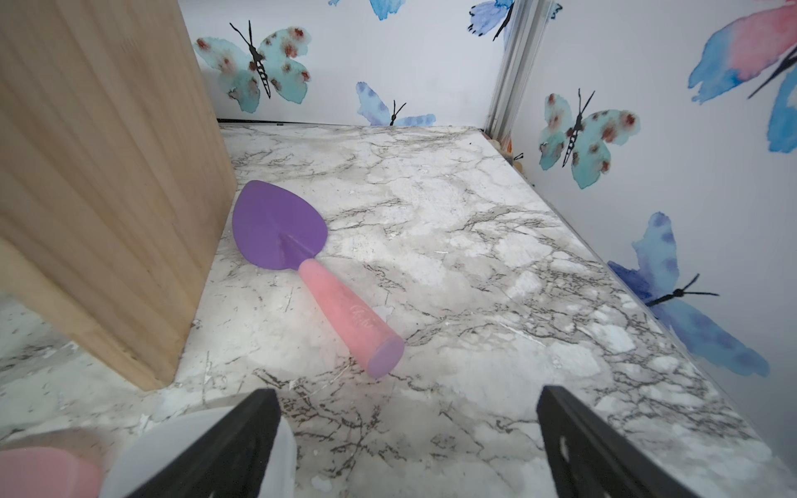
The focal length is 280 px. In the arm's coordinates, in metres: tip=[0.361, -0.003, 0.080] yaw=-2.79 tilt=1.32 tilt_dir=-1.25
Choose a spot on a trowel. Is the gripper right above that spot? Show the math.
Trowel: pixel (276, 224)
Spot straight below the gripper: (386, 467)
Offset right in the image ≈ -0.106 m
Offset up in the image ≈ 0.159 m
Image right, in the arm's axes = (cos(yaw), sin(yaw)) = (cos(-2.79), sin(-2.79)) = (-0.939, -0.344)
Image up, in the arm's axes = (-sin(yaw), cos(yaw)) = (0.344, -0.939)
Move = offset right × image right + offset up × image up = -0.106 × (-0.939, -0.344) + 0.159 × (0.344, -0.939) = (0.154, -0.113) m
New position = tip + move = (0.361, -0.003) + (0.154, -0.113) = (0.515, -0.116) m
Length of the move = √(0.154² + (-0.113)²) = 0.191 m
Lined up (within 0.02 m)? 0.191 ≥ 0.02, so no
